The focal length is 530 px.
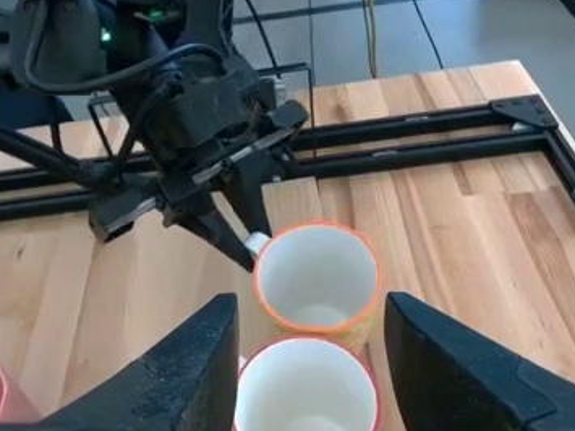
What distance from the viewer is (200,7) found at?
39.5 centimetres

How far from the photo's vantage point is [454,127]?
65.1cm

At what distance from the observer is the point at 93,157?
26.96 inches

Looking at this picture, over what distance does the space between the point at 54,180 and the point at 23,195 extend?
1.70 inches

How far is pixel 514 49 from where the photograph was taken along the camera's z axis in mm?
2182

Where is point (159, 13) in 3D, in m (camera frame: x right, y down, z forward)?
(-0.089, -0.139, 0.359)

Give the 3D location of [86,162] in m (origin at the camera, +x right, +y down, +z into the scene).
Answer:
(-0.230, -0.060, 0.591)

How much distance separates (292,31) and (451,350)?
2.483 metres

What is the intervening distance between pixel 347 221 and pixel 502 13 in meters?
2.206

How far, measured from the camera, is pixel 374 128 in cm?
64.6

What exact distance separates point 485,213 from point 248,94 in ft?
1.089

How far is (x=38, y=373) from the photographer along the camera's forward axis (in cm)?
48.5

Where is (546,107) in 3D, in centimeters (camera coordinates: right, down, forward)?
(30.9, -12.9, 63.7)

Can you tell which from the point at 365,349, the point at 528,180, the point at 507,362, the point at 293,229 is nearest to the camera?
the point at 507,362

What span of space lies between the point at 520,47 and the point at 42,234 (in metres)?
2.131

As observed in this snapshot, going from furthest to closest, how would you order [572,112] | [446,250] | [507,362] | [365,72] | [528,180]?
[365,72], [572,112], [528,180], [446,250], [507,362]

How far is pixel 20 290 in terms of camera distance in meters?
0.553

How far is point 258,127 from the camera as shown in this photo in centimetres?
40.1

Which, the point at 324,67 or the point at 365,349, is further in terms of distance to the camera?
the point at 324,67

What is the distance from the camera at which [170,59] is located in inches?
12.90

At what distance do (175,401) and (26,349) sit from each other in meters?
0.518

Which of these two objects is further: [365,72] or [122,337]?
[365,72]

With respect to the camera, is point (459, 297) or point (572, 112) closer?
point (459, 297)
